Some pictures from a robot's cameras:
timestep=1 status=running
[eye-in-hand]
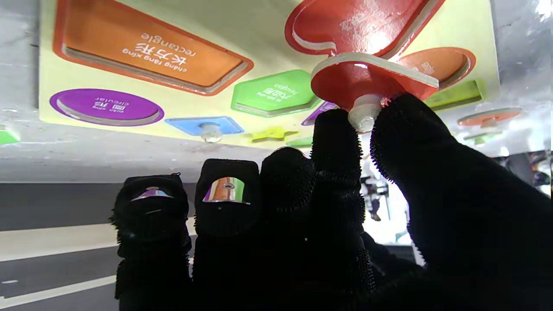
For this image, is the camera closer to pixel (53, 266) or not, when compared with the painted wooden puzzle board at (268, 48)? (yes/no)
No.
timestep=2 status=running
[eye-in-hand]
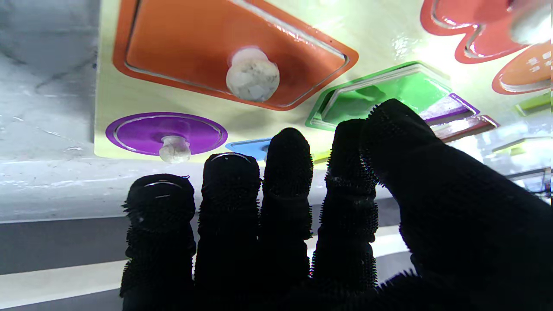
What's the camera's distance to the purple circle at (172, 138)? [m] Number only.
0.103
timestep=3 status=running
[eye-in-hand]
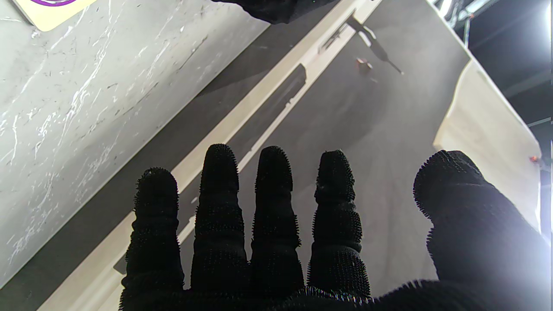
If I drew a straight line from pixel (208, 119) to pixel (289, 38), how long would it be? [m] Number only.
0.339
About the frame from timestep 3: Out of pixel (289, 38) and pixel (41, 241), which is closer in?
pixel (41, 241)
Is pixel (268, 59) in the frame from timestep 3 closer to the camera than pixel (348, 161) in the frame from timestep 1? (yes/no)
No.
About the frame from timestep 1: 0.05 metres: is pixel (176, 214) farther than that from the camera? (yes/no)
Yes.
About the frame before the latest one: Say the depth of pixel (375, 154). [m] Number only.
0.077
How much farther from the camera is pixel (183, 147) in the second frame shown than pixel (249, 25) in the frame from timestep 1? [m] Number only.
0.031
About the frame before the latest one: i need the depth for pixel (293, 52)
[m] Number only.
0.066
